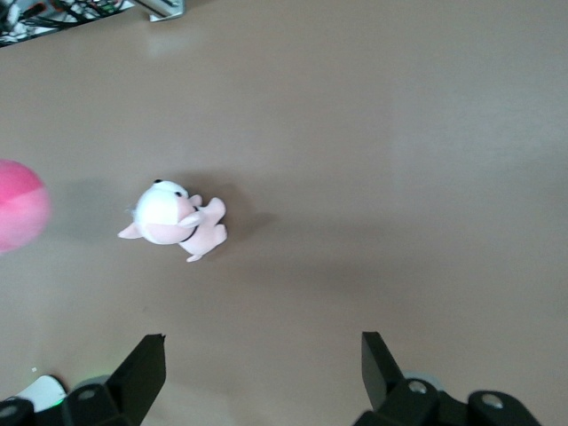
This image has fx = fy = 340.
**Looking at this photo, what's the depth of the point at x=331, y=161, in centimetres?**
61.5 centimetres

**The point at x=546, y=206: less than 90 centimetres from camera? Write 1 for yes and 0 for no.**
1

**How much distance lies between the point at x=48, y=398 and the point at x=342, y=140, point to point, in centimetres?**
105.8 centimetres

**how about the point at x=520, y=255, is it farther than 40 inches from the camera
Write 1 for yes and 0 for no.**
0

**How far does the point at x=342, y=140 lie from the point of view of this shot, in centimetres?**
60.2 centimetres

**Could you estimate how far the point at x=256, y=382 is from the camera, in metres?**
0.732 metres

